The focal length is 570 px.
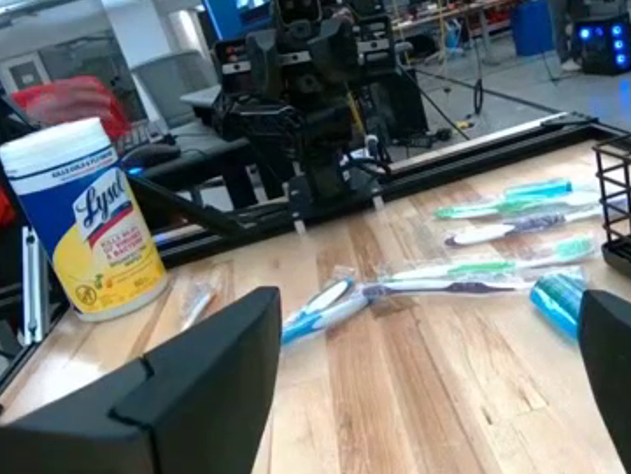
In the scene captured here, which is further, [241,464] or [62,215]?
[62,215]

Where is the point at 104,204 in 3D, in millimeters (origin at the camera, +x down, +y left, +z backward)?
(-36, 225, -637)

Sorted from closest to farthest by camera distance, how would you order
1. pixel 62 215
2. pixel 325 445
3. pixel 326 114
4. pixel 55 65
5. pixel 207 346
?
1. pixel 207 346
2. pixel 325 445
3. pixel 62 215
4. pixel 326 114
5. pixel 55 65

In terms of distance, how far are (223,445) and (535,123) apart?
0.85 meters

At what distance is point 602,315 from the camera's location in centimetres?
9.2

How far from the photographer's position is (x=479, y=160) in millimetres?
755

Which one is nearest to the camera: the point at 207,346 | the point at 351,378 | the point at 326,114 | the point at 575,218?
the point at 207,346

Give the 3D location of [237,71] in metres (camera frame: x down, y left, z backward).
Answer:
(-0.170, 0.079, -0.589)

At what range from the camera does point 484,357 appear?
15.49 inches

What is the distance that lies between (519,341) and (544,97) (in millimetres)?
4505

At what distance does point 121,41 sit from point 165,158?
14.442ft

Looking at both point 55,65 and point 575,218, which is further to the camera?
point 55,65

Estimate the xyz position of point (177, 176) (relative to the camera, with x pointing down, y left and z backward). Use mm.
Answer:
(-121, 268, -1156)

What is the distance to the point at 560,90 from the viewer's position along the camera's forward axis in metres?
4.48

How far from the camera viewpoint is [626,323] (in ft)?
0.28

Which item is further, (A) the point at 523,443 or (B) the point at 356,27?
(B) the point at 356,27

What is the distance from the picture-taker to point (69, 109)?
5.554ft

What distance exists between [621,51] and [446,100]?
1.50m

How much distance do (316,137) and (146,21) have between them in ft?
15.90

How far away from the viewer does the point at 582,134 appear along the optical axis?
2.427 ft

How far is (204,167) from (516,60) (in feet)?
17.54

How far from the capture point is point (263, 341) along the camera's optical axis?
0.313 feet

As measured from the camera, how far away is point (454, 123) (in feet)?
14.01
